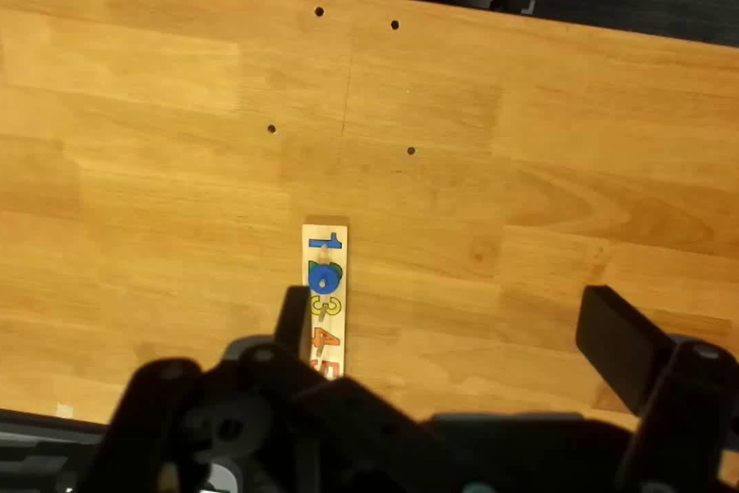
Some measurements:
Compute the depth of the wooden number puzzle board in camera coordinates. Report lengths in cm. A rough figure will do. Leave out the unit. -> 61
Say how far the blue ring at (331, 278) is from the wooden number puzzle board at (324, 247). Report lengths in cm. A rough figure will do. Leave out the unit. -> 4
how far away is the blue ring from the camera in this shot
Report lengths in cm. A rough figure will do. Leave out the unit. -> 61
